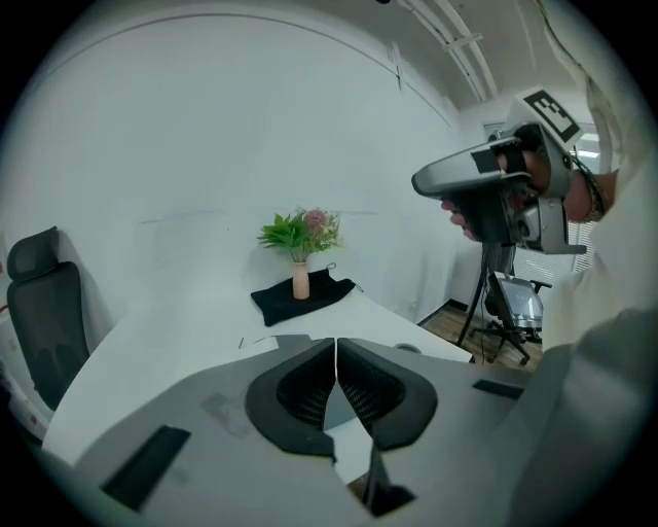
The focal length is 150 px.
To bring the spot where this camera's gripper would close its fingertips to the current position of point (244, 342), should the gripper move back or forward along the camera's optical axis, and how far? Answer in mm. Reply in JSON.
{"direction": "forward", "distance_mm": 197}

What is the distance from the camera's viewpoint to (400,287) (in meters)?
1.03

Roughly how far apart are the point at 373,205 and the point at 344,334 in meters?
0.64

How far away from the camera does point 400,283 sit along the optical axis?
1018 millimetres

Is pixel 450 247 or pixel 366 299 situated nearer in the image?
pixel 366 299

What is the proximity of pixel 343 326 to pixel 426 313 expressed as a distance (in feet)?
4.65

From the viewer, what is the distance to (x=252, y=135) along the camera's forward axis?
1.387 ft

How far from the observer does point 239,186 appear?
1.477ft

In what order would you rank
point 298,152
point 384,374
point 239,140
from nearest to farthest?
point 384,374, point 239,140, point 298,152

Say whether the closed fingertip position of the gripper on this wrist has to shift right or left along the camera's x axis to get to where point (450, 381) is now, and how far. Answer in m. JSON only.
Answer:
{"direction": "right", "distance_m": 0.042}

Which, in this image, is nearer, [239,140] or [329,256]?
[239,140]

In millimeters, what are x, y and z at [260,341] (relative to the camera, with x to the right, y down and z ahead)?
(-159, 178, 309)

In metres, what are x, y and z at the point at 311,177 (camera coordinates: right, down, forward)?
(-0.082, -0.335, 0.568)

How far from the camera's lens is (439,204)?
44.52 inches

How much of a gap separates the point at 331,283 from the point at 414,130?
119.0 cm

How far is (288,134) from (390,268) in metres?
0.86

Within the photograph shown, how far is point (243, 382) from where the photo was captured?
2.06 inches

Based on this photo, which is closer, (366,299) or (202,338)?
(202,338)

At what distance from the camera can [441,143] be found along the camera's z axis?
1.03 meters

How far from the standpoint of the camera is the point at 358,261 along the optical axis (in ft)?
2.56

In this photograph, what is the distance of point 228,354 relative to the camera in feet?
0.86

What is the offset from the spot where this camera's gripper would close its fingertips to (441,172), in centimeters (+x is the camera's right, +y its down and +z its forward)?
(8.9, -13.3, 0.0)

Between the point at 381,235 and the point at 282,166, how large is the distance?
23.55 inches

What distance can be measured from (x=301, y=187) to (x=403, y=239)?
702 mm

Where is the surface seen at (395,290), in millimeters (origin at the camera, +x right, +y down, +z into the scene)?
(430, 194, 1000)

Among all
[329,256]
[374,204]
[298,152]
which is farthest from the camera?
[374,204]

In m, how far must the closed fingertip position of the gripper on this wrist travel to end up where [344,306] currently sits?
0.38
